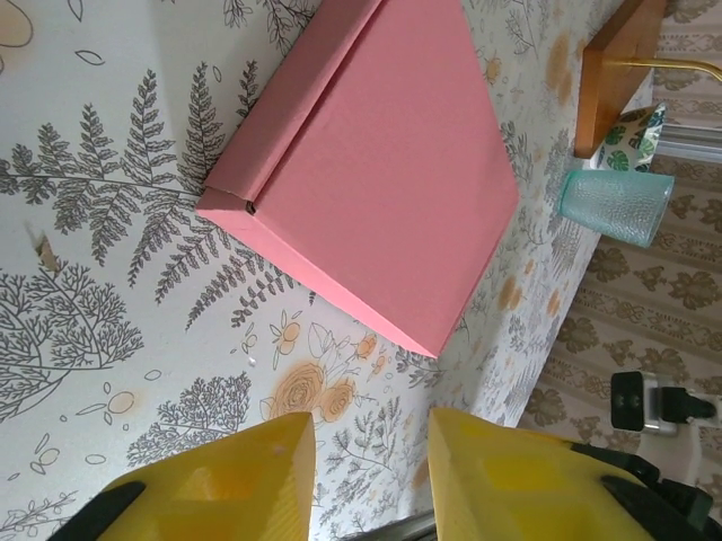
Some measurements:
[request] In the end effector frame, what up/down move lines me up with the box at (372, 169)? Use cm.
[reply] 3.1 cm up.
[request] Suppose you drive the end effector forward by 5.8 cm. Would you still come up short of the box?
[reply] Yep.
